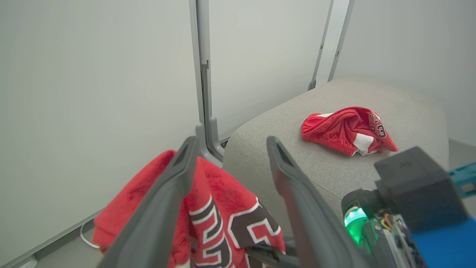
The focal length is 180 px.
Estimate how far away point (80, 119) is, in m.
0.488
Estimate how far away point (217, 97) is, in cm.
83.6
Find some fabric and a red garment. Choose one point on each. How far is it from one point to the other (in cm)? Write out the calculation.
Fabric: at (339, 173), depth: about 41.2 cm
Red garment: at (349, 130), depth: about 42.6 cm
Difference across the image: about 10.3 cm
Depth difference = 42.6 - 41.2 = 1.4 cm
Straight-line distance = sqrt(difference across the image^2 + depth difference^2) = sqrt(10.3^2 + 1.4^2) = 10.4 cm
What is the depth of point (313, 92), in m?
0.849
